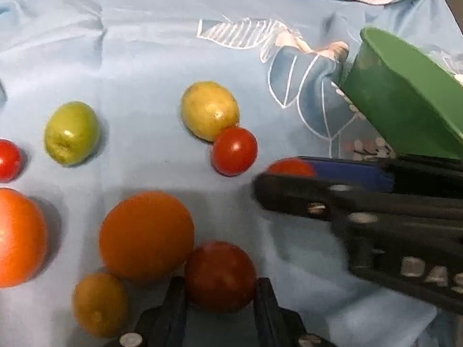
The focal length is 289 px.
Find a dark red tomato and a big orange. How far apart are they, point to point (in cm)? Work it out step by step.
Dark red tomato: at (221, 276), depth ≈ 11.0 cm
Big orange: at (146, 235), depth ≈ 10.4 cm
Offset in the image plane ≈ 3.2 cm
Depth offset = 11.0 − 10.4 = 0.6 cm
Straight-line distance = √(offset in the image plane² + depth offset²) = √(3.2² + 0.6²) = 3.3 cm
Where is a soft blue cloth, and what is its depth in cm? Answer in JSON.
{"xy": [138, 47], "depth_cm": 20.4}
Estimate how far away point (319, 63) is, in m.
0.215
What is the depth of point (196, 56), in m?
0.224
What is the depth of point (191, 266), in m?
0.114
